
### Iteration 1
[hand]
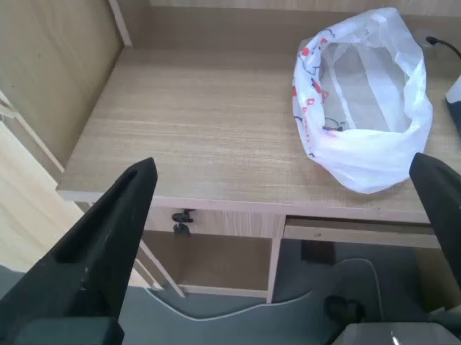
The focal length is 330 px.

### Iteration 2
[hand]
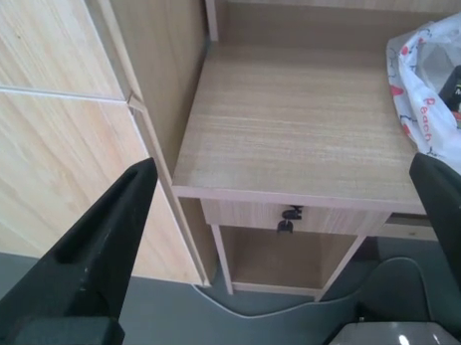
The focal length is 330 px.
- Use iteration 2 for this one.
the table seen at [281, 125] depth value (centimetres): 50
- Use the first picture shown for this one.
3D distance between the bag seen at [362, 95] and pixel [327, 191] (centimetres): 20
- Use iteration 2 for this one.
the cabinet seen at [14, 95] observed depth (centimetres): 41
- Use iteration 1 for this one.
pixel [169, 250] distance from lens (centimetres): 83
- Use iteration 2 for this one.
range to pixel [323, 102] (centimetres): 53
